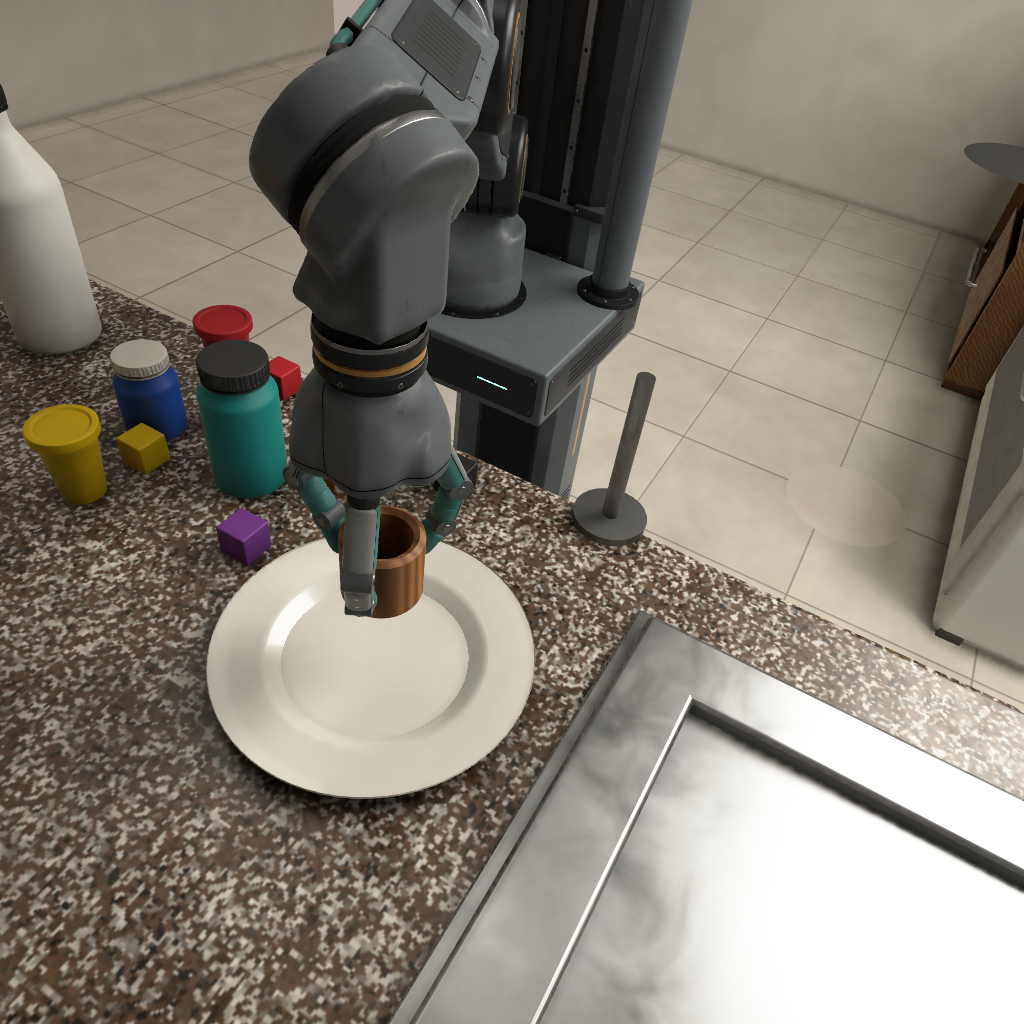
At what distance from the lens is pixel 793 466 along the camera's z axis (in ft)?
7.738

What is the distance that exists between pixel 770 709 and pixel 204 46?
15.738 feet

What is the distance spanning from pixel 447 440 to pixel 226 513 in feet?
1.106

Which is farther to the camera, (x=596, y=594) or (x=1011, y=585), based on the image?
(x=1011, y=585)

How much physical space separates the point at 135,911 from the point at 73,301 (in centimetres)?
61.5

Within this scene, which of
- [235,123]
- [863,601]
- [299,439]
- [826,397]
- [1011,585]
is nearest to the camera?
[299,439]

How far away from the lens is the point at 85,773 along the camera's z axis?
1.691ft

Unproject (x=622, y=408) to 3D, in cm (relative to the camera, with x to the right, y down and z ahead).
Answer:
(34.7, -32.5, 248.0)

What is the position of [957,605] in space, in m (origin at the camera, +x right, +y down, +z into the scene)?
(1.048, 0.220, 1.855)

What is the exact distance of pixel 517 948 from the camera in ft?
1.472

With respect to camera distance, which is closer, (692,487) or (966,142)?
(692,487)

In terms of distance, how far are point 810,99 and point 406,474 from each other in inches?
164.09

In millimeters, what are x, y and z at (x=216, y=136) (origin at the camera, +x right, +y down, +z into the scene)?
(-1394, -1771, 3721)

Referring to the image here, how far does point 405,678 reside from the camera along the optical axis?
587 millimetres

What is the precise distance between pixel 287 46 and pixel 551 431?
4.394 meters

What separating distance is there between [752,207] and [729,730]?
3734 millimetres

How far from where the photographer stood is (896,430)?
2.553 metres

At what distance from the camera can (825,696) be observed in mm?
622

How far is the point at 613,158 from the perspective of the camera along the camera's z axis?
3.576 feet

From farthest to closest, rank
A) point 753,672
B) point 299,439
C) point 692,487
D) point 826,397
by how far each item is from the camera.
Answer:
point 826,397 > point 692,487 > point 753,672 > point 299,439

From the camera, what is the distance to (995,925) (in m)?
0.501

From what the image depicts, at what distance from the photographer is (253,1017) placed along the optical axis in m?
0.428

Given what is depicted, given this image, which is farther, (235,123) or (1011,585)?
(235,123)
